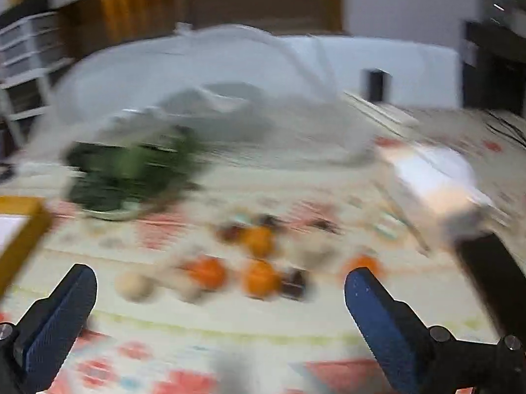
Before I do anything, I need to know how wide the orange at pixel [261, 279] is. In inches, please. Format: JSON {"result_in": 1.3}
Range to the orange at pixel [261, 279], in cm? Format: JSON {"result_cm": 25.7}
